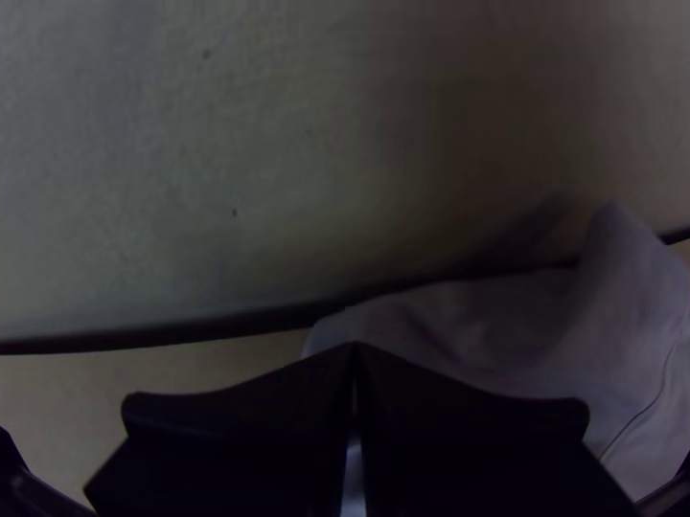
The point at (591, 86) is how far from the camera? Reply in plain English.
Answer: Along the camera's viewing axis, the point at (591, 86) is 7.8 cm out.
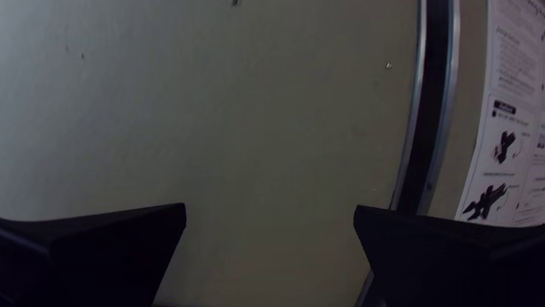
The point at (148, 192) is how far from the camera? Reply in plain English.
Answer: Along the camera's viewing axis, the point at (148, 192) is 47.6 cm out.
